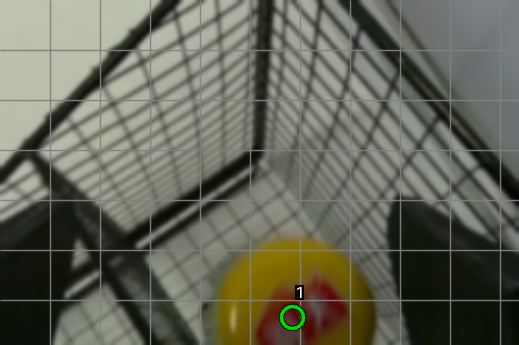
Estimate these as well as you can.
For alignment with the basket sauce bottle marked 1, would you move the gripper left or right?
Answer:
Right for the basket sauce bottle marked 1.
